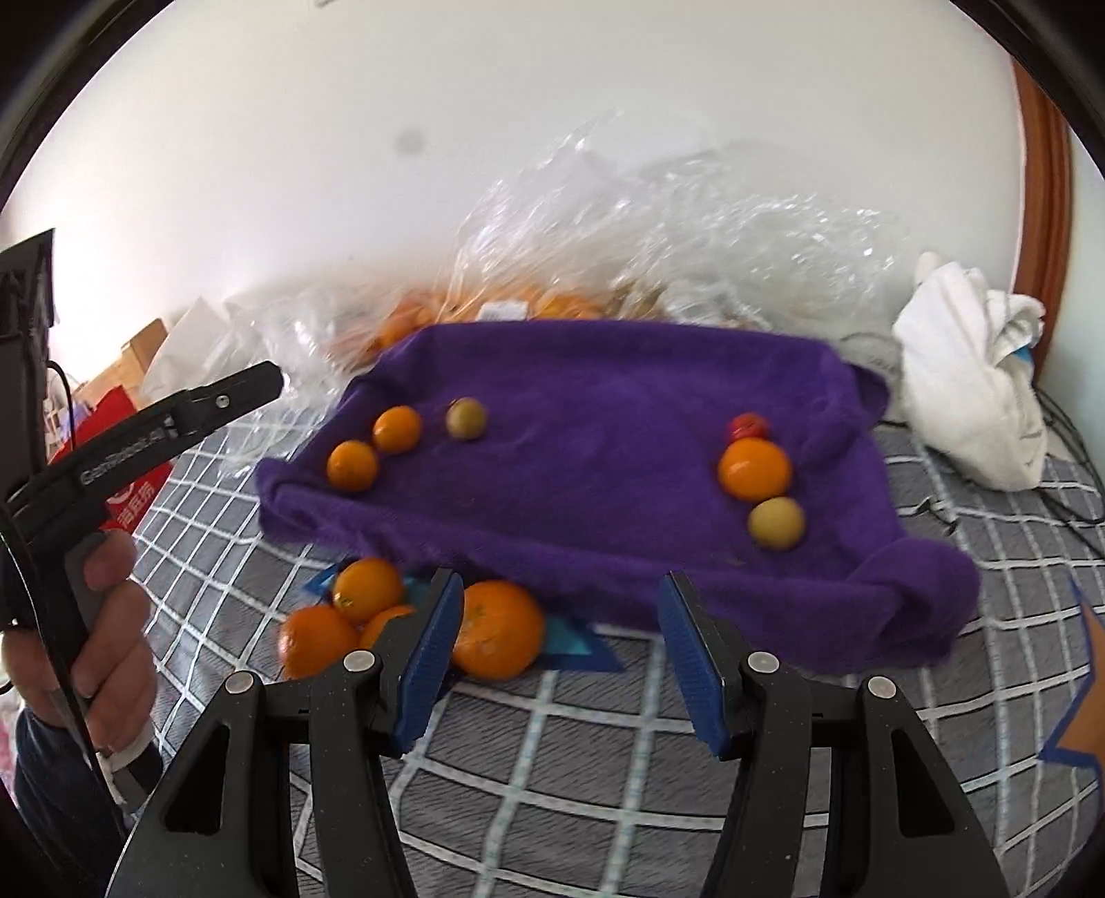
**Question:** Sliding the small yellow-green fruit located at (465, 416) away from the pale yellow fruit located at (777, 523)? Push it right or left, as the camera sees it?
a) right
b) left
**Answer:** b

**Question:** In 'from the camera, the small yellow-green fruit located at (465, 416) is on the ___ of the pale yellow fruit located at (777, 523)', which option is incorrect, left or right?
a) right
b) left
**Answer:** a

